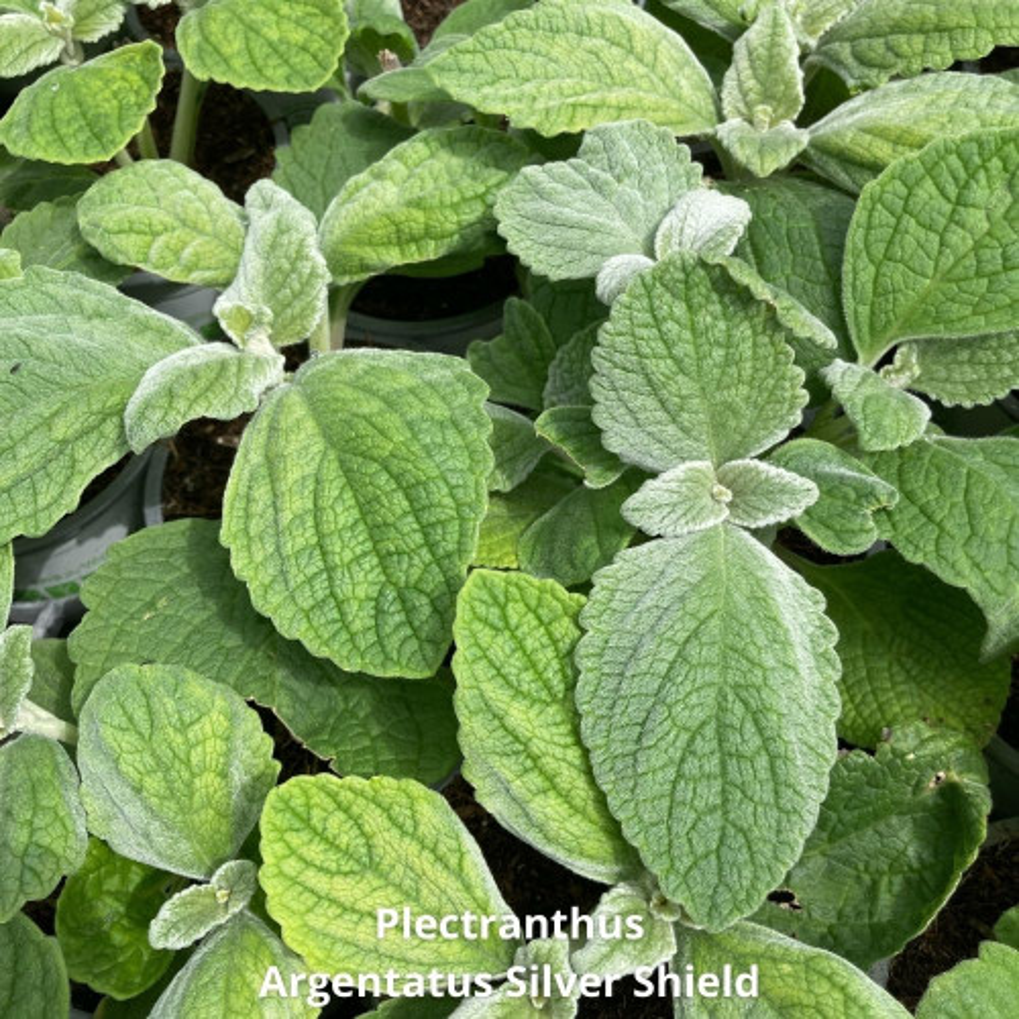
teleop here, will the green leaf at pixel (708, 714) fit between the pads at 90 millimetres open?
a) Yes
b) No
-> a
Tell me the width of the plant stem at pixel (186, 119) in the real world.
-> 6 millimetres
what is distance between the green leaf at pixel (708, 714) and the plant stem at pixel (186, 119)
a) 72 millimetres
b) 137 millimetres
c) 492 millimetres
d) 259 millimetres
-> d
So how long's the green leaf at pixel (708, 714)?
a) 79 millimetres
b) 40 millimetres
c) 157 millimetres
-> a
